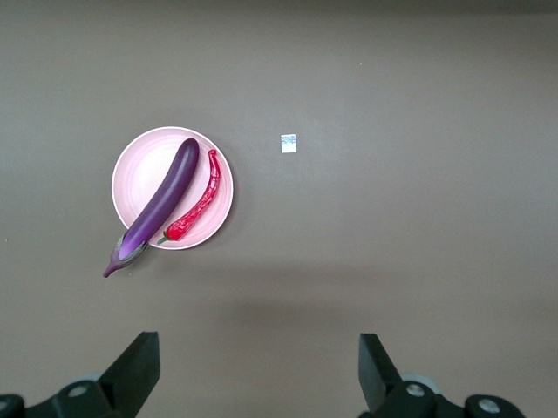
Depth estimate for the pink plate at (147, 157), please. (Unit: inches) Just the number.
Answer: 22.0
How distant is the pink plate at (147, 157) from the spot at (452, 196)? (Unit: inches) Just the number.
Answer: 20.0
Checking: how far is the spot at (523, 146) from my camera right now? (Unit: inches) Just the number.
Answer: 21.6
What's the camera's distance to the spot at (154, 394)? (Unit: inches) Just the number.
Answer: 23.1
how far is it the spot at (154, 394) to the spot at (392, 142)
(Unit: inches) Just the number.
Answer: 23.4
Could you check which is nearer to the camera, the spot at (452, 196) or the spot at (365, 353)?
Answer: spot at (365, 353)
